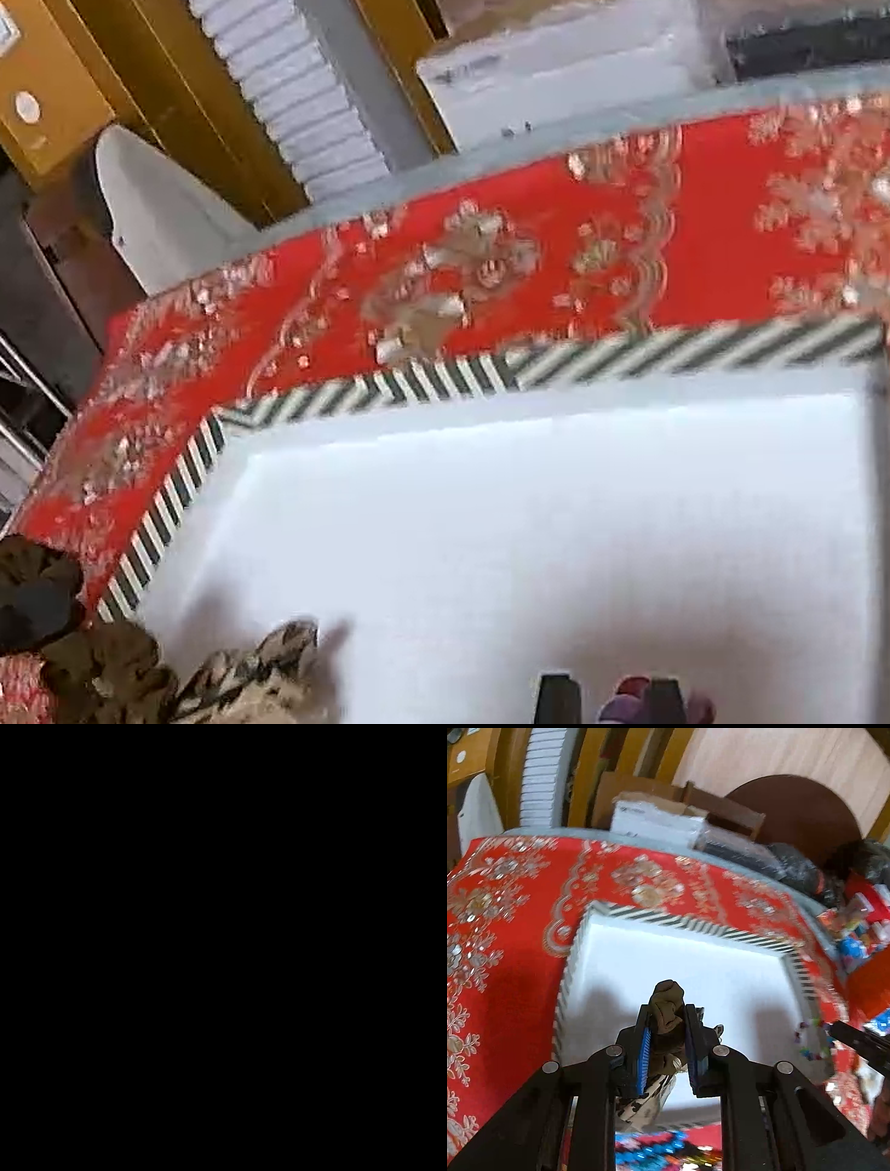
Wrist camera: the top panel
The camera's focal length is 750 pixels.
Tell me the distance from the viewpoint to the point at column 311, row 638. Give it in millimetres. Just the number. 268
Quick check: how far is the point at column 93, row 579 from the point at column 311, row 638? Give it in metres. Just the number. 0.228
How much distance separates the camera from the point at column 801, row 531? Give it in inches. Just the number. 8.2
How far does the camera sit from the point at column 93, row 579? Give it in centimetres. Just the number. 41.6
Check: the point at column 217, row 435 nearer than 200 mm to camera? no
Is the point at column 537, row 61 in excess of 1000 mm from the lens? no
